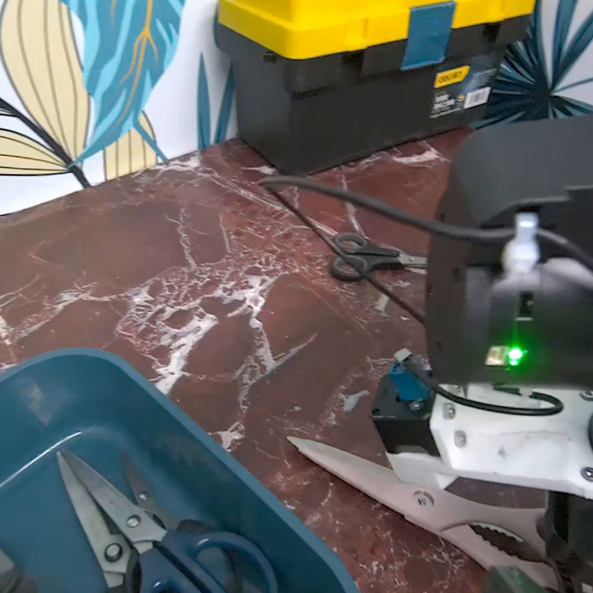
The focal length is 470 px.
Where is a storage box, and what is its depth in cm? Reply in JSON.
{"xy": [364, 42], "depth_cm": 47.9}
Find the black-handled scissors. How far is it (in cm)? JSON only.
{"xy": [359, 251], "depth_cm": 45.2}
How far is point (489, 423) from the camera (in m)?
0.205
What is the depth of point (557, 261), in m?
0.118
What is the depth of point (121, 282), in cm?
43.4
